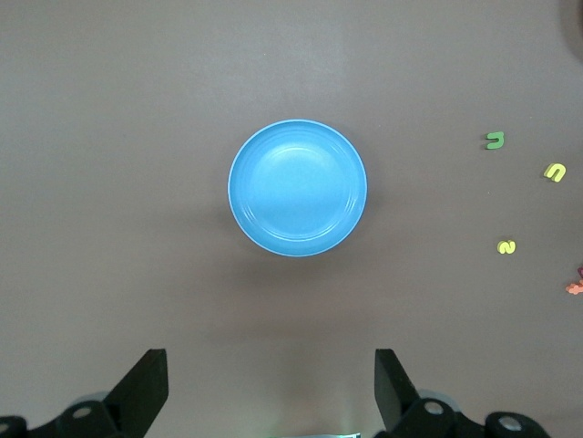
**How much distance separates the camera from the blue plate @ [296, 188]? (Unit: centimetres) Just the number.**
52.0

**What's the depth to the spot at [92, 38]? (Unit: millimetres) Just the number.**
469

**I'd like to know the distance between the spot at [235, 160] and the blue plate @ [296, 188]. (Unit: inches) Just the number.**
3.8

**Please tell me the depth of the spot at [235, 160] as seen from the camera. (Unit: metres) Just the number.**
0.487

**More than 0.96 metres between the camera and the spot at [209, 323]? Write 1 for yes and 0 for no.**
0

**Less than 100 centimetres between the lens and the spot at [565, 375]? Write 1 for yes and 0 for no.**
1

